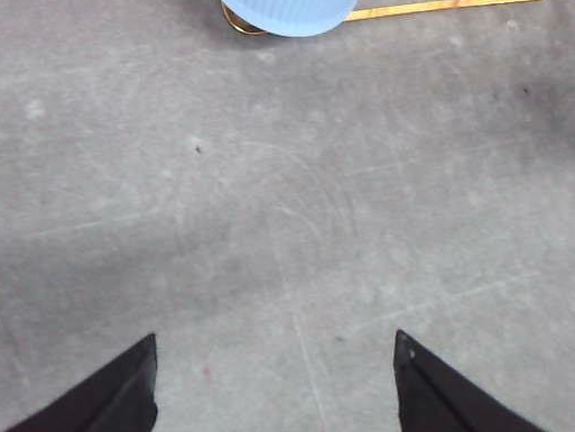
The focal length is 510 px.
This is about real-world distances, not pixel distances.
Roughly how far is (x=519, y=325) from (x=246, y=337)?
0.158 metres

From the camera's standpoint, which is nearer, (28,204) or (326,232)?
(28,204)

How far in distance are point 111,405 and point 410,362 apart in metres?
0.062

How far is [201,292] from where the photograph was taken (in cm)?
25.1

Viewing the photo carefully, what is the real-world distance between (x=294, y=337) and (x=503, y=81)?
21.6 centimetres

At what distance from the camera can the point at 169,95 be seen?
274mm

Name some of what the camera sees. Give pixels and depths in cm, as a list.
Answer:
- rack [443,6]: 33.7 cm

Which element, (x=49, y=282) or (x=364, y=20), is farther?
(x=364, y=20)

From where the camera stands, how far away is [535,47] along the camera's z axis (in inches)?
13.79

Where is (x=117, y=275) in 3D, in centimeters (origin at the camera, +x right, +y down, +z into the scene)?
(-8.2, 2.9, 24.3)

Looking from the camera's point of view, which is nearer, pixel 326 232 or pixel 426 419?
pixel 426 419

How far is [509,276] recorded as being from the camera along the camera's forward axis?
300 mm

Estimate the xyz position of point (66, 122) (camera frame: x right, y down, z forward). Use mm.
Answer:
(-111, -47, 256)

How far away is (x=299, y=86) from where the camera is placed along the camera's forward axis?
0.971 ft

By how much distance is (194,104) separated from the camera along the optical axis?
0.276 metres

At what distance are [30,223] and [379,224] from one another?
0.587ft

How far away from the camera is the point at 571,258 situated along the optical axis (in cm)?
31.4

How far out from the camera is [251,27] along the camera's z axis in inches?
11.66
